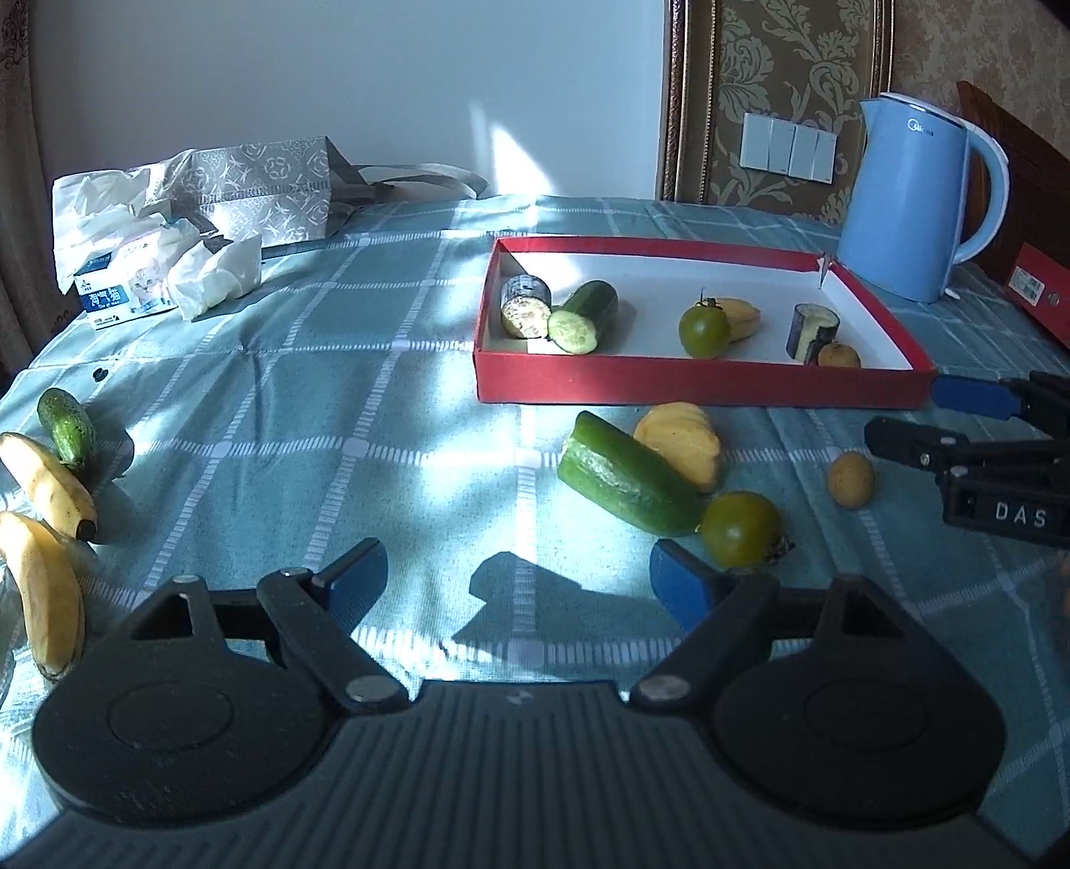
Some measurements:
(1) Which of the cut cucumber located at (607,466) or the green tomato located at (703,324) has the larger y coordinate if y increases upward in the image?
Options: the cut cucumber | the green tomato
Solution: the green tomato
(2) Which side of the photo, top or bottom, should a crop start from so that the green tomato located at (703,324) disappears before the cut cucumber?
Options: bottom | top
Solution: top
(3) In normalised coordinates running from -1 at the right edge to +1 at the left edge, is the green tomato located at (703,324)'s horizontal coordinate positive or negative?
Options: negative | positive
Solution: negative
